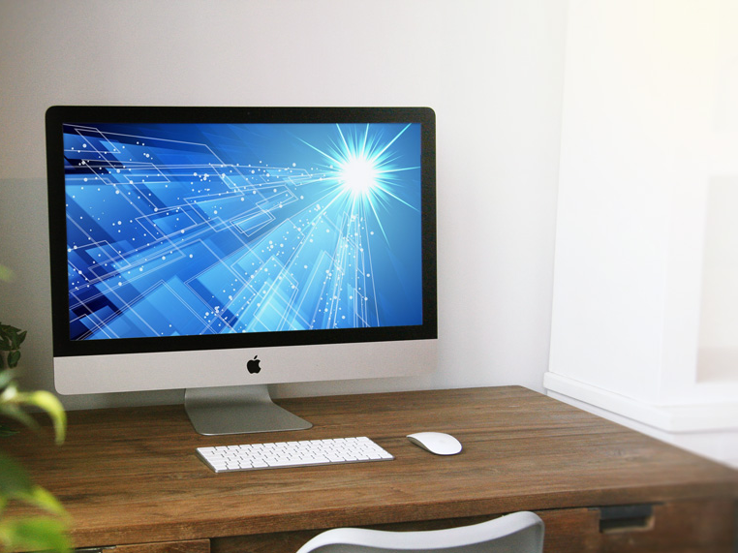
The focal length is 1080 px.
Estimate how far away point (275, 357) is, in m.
1.779
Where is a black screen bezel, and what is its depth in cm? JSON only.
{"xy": [231, 117], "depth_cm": 174.3}
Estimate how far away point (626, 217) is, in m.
1.839
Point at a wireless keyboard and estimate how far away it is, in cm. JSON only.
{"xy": [292, 454], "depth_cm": 161.6}
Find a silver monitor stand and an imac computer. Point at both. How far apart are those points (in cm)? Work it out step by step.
Silver monitor stand: pixel (237, 411), depth ~ 184.5 cm
Imac computer: pixel (237, 251), depth ~ 176.0 cm
Offset in the image plane ~ 26.7 cm
Depth offset = 184.5 - 176.0 = 8.5 cm
Straight-line distance = sqrt(offset in the image plane**2 + depth offset**2) = sqrt(26.7**2 + 8.5**2) = 28.0 cm
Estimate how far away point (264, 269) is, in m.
1.771
